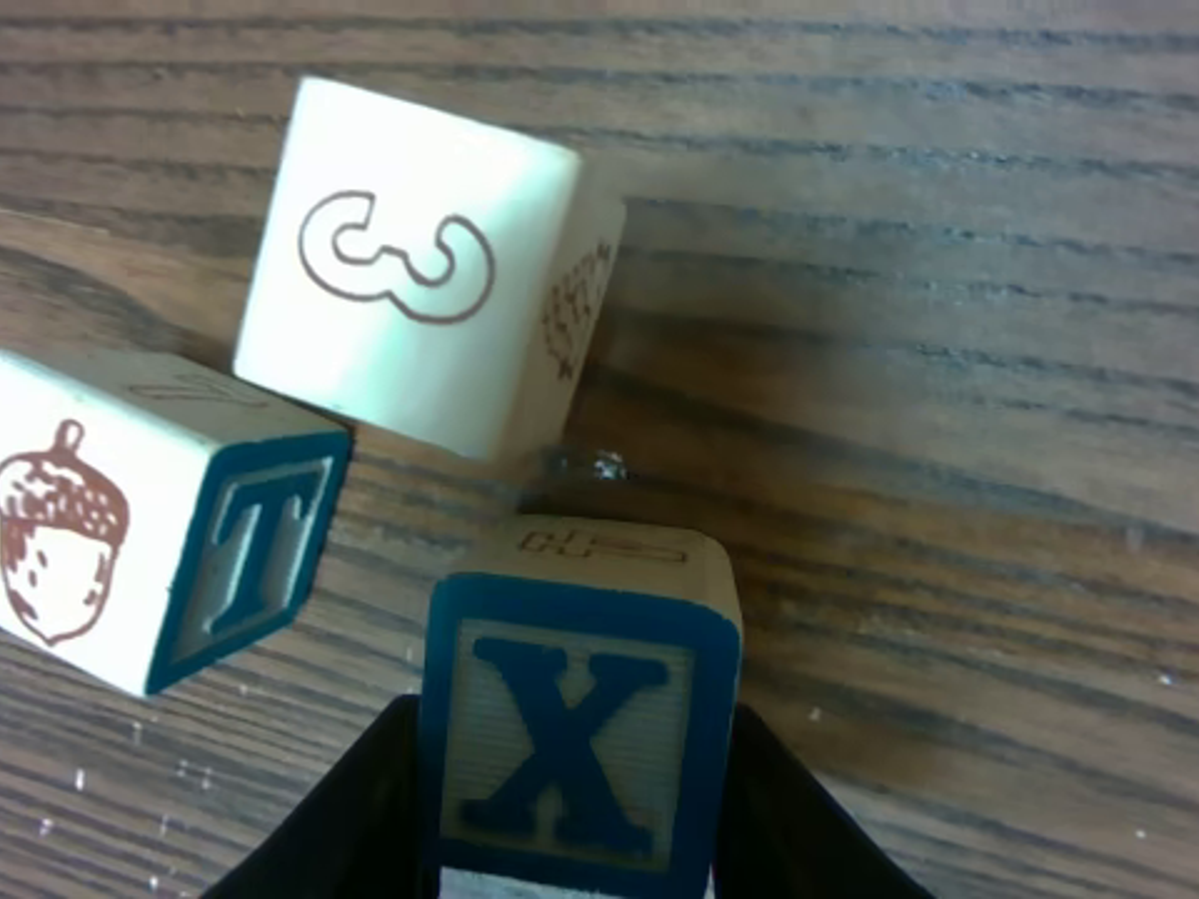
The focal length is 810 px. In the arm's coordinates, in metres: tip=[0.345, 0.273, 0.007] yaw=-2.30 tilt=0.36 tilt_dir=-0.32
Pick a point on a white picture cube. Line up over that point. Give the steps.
White picture cube: pixel (583, 645)
Going straight down, the gripper lands at: (593, 743)
Gap right in the image: about 0.001 m
Gap up in the image: about 0.018 m
Image right, in the arm's axes = (cos(yaw), sin(yaw)) = (cos(-2.30), sin(-2.30)) = (-0.666, -0.746)
Image up, in the arm's axes = (-sin(yaw), cos(yaw)) = (0.746, -0.666)
Move = gap right * image right + gap up * image up = 0.001 * (-0.666, -0.746) + 0.018 * (0.746, -0.666) = (0.013, -0.013) m
Goal = tip + move = (0.345, 0.273) + (0.013, -0.013) = (0.358, 0.260) m
Distance to move = sqrt(0.013^2 + (-0.013)^2) = 0.018 m
Lined up already (within 0.02 m)? 0.018 < 0.02, so yes
